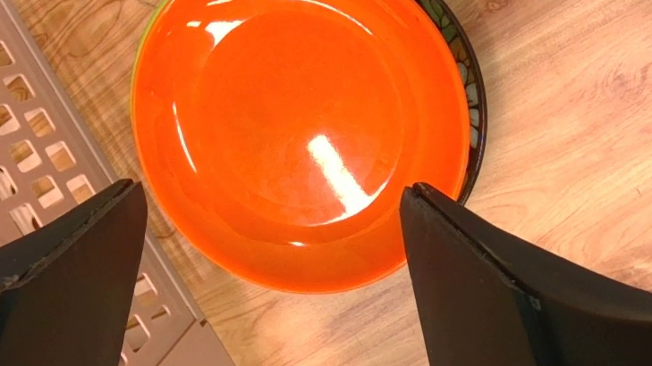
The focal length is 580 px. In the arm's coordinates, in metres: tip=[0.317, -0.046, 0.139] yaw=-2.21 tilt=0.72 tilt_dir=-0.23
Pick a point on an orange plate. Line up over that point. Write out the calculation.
Orange plate: at (300, 114)
Going straight down, the gripper lands at: (353, 112)
Offset right in the picture: about -0.024 m
Offset up in the picture: about -0.003 m
Picture right, in the arm's axes = (cos(yaw), sin(yaw)) = (cos(-2.21), sin(-2.21)) = (-0.597, -0.803)
Picture up, in the arm's axes = (-sin(yaw), cos(yaw)) = (0.803, -0.597)
Move = offset right * picture right + offset up * picture up = -0.024 * (-0.597, -0.803) + (-0.003) * (0.803, -0.597) = (0.012, 0.021) m
New position = tip + move = (0.317, -0.046) + (0.012, 0.021) = (0.329, -0.025) m
Distance to move = sqrt(0.012^2 + 0.021^2) = 0.024 m
Lined up already (within 0.02 m)? 0.024 >= 0.02, so no
